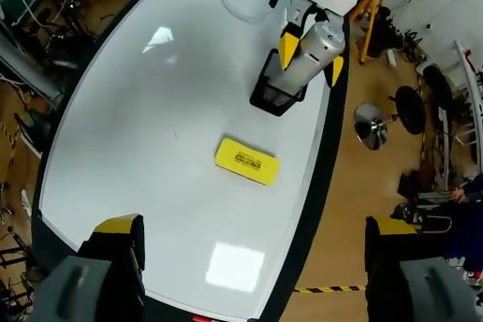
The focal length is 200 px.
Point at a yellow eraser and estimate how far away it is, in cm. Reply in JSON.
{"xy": [236, 157], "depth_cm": 33.3}
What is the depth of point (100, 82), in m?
0.34
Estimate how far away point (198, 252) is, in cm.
30.6
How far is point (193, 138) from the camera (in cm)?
35.7
